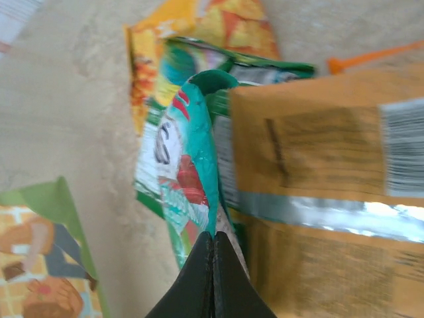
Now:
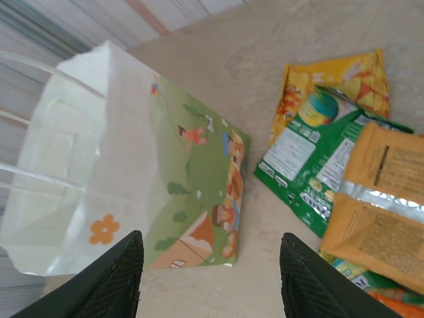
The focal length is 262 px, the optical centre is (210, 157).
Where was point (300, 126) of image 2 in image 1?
[158, 113]
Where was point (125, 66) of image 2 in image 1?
out of view
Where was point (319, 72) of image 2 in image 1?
[165, 20]
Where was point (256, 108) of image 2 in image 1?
[119, 107]
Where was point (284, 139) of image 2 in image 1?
[147, 140]
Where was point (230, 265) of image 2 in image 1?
out of view
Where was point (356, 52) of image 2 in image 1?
out of view
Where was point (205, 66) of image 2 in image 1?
[53, 73]
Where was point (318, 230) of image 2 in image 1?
hidden
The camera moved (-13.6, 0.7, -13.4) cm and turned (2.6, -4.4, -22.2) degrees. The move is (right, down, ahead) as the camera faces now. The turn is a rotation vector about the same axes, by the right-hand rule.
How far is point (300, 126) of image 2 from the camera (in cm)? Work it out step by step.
In image 1: (158, 113)
Lens distortion: small
Without the rotation = (158, 113) rotated by (-2.6, 4.4, 22.2) degrees = (196, 113)
Shift in x = 196 − 300 = -104 px
Pixels from centre = 196 − 210 = -14 px
Depth = (focal length × move right − pixels from centre × move ahead) / shift = (262 × (-13.6) − (-14) × (-13.4)) / (-104) = (-3563.2 − 187.6) / (-104) = -3750.8 / (-104) = 36.1 cm
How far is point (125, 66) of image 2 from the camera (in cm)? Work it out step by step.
In image 1: out of view, so can't triangulate
Depth ≈ 22.5 cm
